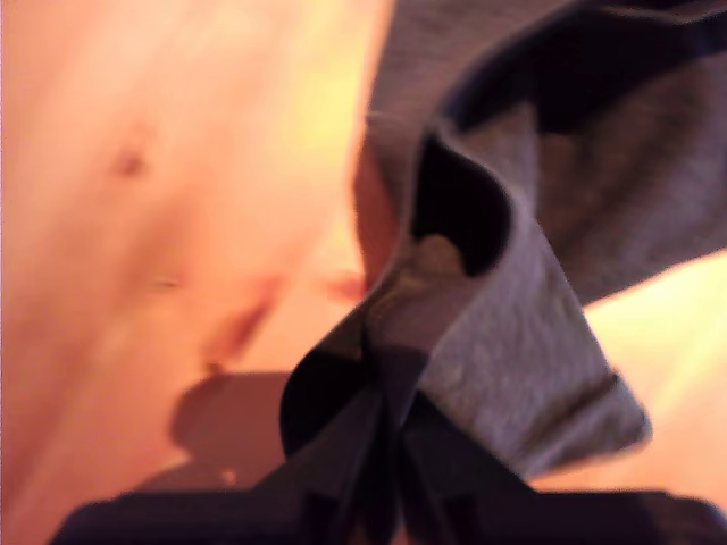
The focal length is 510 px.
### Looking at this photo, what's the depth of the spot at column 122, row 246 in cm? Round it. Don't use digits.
twenty-three centimetres

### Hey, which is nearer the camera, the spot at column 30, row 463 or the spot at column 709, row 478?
the spot at column 709, row 478

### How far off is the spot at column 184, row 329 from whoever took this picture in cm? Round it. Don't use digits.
twenty-three centimetres

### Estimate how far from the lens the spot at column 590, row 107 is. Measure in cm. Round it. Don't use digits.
twenty centimetres

